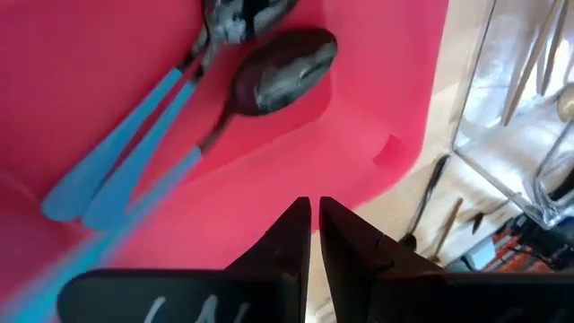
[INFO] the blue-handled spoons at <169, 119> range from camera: 5.7 inches
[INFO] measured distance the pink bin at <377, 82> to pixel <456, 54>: 4.8 inches
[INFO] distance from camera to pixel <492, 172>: 17.0 inches
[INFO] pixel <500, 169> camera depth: 17.3 inches
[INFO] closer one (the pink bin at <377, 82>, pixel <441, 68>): the pink bin at <377, 82>
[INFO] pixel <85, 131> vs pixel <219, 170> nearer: pixel <85, 131>
